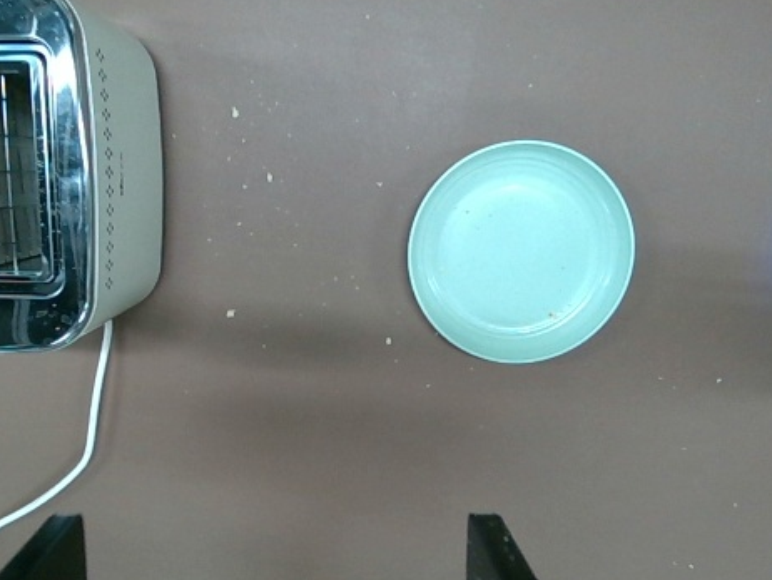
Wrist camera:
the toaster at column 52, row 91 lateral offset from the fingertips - Left: 15.9 cm
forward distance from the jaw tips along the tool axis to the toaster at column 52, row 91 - 25.9 cm
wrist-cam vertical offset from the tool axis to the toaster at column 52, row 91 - Up: 16.2 cm
